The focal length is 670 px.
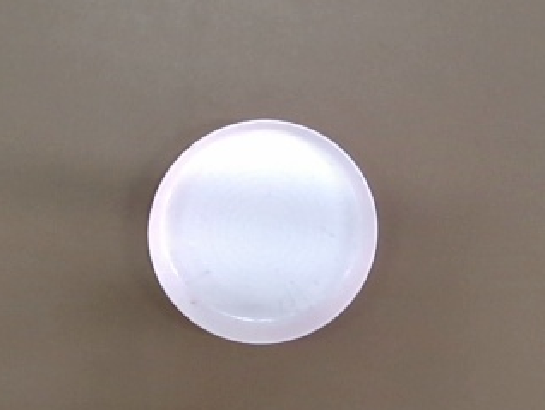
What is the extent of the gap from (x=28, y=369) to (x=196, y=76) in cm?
28.2

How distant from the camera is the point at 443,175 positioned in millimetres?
555

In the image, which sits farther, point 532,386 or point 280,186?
point 532,386

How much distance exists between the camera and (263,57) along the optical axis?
0.528m

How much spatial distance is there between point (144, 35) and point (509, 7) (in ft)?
0.952

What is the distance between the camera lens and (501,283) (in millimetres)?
573

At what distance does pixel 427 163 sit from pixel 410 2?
129 mm

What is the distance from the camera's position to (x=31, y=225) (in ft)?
1.748

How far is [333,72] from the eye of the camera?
1.754ft

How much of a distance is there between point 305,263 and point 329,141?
10.4 centimetres

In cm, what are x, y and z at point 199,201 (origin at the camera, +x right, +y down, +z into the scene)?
(-5.9, -0.2, 53.8)

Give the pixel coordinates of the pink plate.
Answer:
(263, 229)

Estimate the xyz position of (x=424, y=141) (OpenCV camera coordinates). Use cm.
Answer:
(12.4, -5.2, 54.9)

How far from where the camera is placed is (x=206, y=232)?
54.2 centimetres

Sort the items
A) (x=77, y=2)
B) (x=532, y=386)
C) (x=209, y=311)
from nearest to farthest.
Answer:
(x=77, y=2), (x=209, y=311), (x=532, y=386)

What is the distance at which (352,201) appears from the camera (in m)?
0.542

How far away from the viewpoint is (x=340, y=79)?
0.536 metres

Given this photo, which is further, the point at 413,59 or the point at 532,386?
the point at 532,386
